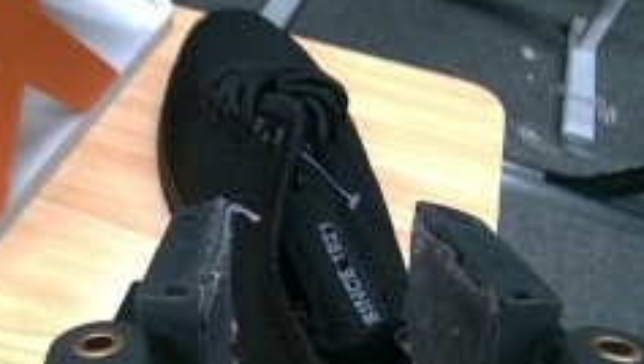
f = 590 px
Between point column 569, row 44 and point column 126, row 194, the one closer to the camera is point column 126, row 194.
Of point column 52, row 123 and point column 588, row 99, the one in front from the camera's view is point column 52, row 123.
Ranking point column 112, row 357 and point column 47, row 164 by depth, the farther comes out as point column 47, row 164.
From the viewpoint of this photo, point column 341, row 69 is 38.8cm away.
